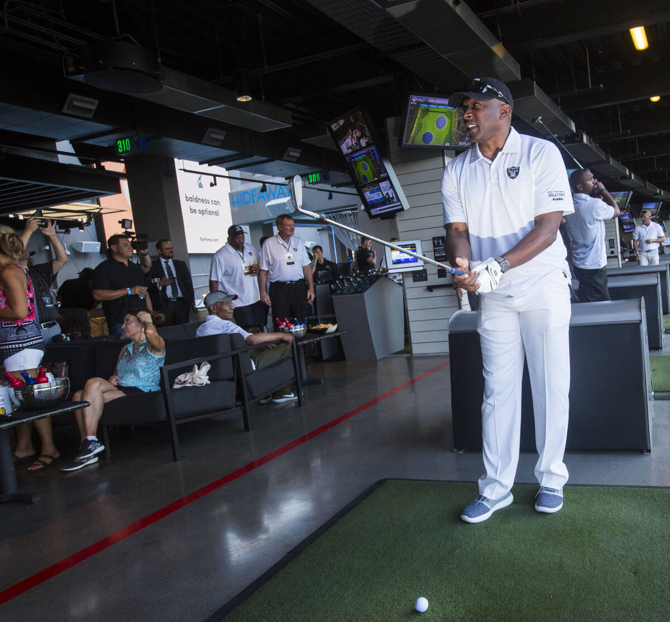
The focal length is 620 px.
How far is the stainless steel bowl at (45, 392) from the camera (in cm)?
367.6
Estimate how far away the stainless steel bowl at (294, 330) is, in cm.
598.0
